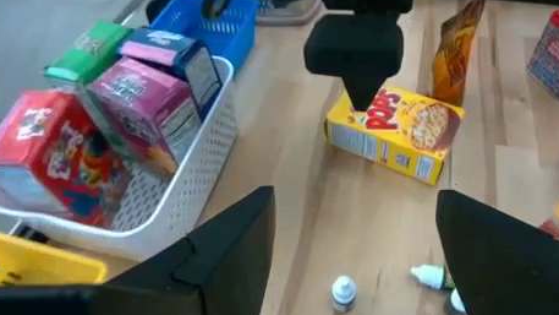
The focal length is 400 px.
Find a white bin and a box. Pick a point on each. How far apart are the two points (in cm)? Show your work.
White bin: pixel (162, 208), depth ≈ 29.1 cm
Box: pixel (400, 132), depth ≈ 37.8 cm
Difference across the image ≈ 20.1 cm
Depth difference = 37.8 - 29.1 = 8.7 cm
Total distance = √(difference across the image² + depth difference²) = √(20.1² + 8.7²) = 21.9 cm
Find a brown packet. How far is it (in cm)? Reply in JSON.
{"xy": [458, 28], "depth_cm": 38.7}
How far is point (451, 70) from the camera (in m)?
0.41
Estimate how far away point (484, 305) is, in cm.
8.2
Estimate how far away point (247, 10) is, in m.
0.51
